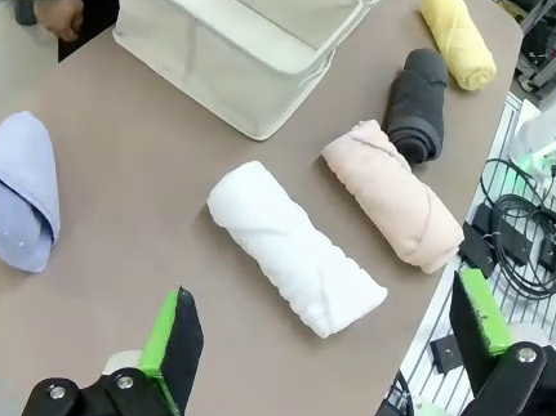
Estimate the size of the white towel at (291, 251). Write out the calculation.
Physical size ≈ 20.8 cm
Opposite edges: (221, 180), (358, 319)
Apparent size = √((358 - 221)² + (319 - 180)²) = 195 px
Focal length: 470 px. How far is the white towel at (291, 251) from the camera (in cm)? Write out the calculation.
Distance = focal length · physical size / apparent size = 470 · 20.8 / 195 = 50.1 cm
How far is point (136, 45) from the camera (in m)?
0.613
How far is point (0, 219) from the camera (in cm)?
32.8
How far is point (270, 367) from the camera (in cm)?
48.3
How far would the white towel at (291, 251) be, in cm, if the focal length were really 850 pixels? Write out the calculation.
Distance = focal length · physical size / apparent size = 850 · 20.8 / 195 = 90.7 cm
